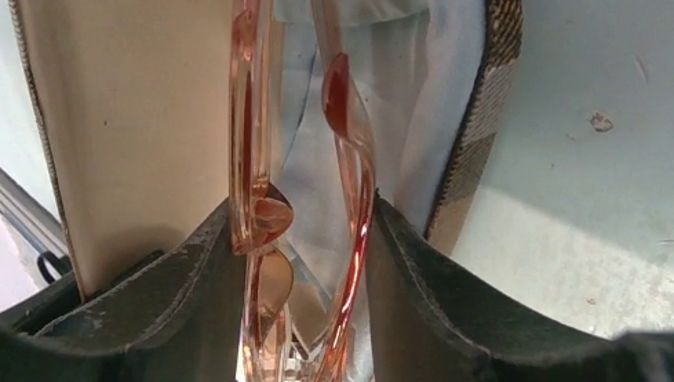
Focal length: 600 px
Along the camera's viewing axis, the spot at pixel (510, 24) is 11 centimetres out.
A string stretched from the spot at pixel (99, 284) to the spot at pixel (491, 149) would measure 12 centimetres.
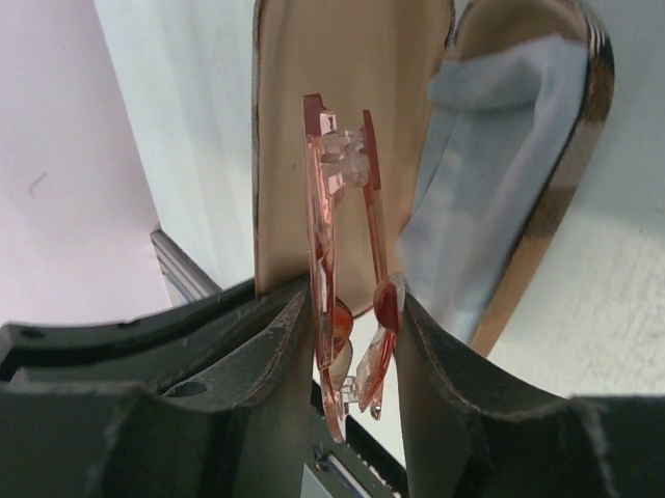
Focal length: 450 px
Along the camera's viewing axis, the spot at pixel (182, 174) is 47 centimetres out.
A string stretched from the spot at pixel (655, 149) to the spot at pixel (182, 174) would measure 43 centimetres.
